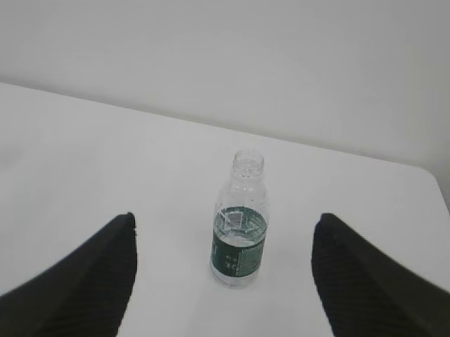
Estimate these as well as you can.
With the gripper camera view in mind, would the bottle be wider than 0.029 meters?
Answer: yes
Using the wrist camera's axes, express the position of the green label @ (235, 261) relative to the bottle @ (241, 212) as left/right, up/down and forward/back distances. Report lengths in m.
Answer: 0.006 meters left, 0.057 meters down and 0.029 meters forward
